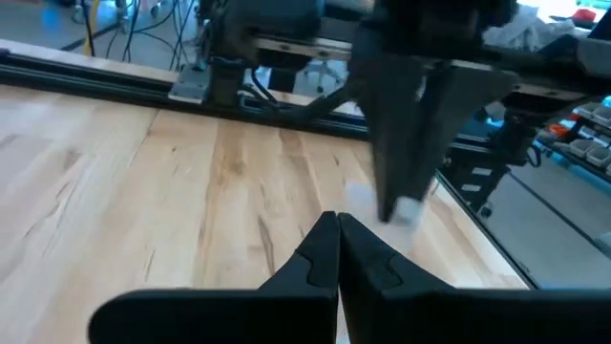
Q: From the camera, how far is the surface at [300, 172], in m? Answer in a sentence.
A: From the viewpoint of this photo, the surface at [300, 172] is 0.43 metres away.
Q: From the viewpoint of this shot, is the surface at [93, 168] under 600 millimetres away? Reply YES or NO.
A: YES
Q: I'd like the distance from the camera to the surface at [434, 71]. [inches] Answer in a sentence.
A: Relative to the camera, the surface at [434, 71] sits at a depth of 6 inches.
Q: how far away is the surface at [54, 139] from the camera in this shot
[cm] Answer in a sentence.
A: Relative to the camera, the surface at [54, 139] sits at a depth of 35 centimetres.
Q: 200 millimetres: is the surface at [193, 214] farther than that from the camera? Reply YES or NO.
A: YES
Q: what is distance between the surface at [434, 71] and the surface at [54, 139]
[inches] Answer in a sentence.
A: The actual distance between the surface at [434, 71] and the surface at [54, 139] is close to 16 inches.
